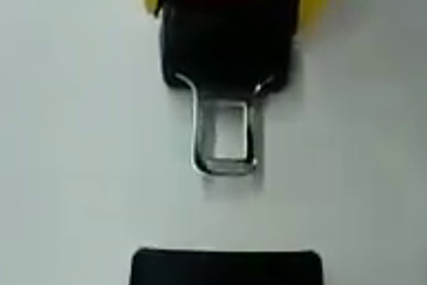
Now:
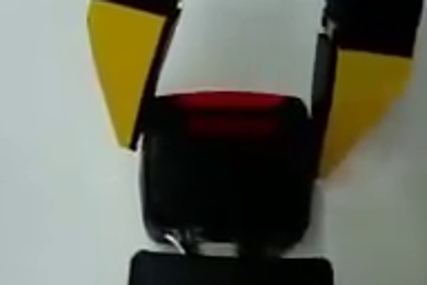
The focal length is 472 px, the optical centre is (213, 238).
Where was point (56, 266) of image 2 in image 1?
[57, 269]
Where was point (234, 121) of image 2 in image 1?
moved
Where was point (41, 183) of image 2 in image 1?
[42, 190]
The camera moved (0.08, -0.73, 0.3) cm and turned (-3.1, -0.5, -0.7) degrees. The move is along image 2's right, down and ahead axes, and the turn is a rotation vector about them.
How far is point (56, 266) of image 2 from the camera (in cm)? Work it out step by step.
Same point in image 1: (57, 269)
Lens distortion: too large to triangulate
Depth: about 14.6 cm
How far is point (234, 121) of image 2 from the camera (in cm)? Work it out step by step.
Same point in image 1: it moved, so can't triangulate
Depth: about 13.3 cm
